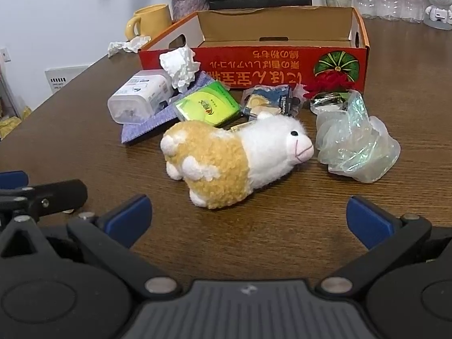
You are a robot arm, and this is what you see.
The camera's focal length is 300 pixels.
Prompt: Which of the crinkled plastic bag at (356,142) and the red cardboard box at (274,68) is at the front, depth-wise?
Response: the crinkled plastic bag

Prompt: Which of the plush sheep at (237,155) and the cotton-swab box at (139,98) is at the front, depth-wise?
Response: the plush sheep

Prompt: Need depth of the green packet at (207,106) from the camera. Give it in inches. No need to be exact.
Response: 14in

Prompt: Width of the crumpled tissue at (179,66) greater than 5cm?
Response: no

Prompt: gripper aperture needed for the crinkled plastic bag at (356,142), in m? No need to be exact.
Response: 0.06m

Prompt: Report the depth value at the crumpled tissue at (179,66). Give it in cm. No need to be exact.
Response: 37cm

